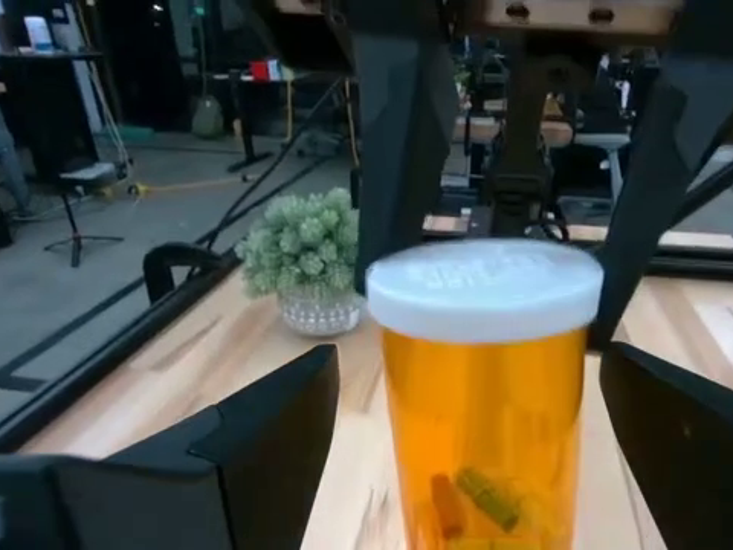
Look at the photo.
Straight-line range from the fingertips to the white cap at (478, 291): 3.2 centimetres.
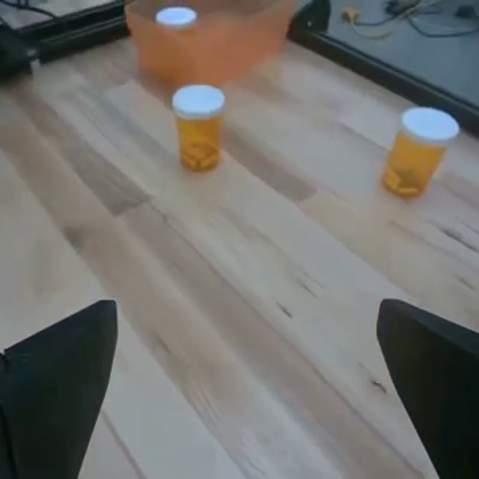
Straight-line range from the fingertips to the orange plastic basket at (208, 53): 42.3 centimetres.
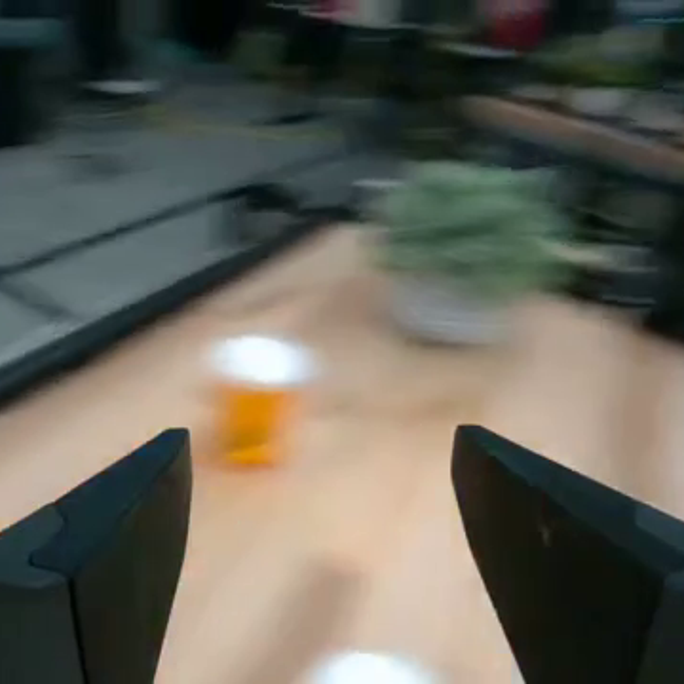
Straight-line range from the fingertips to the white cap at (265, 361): 22.9 centimetres.
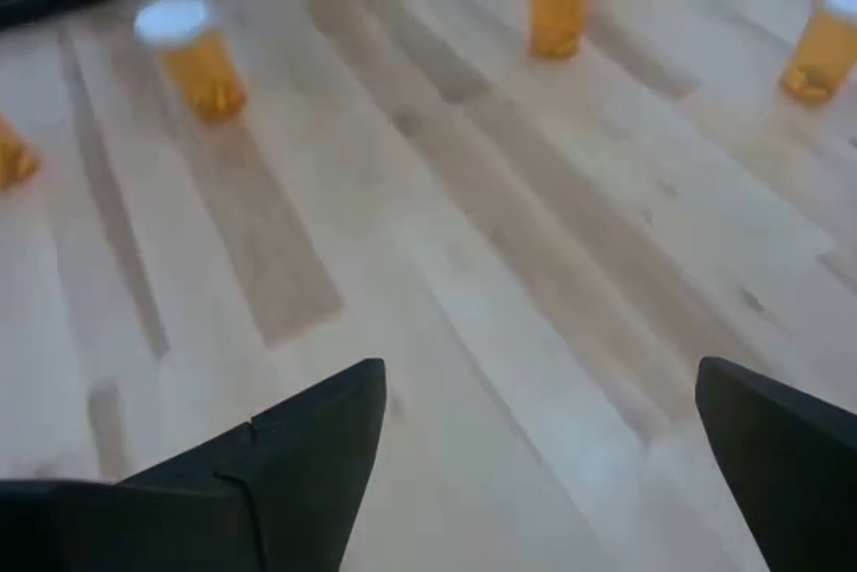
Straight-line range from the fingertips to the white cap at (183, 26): 34.3 centimetres.
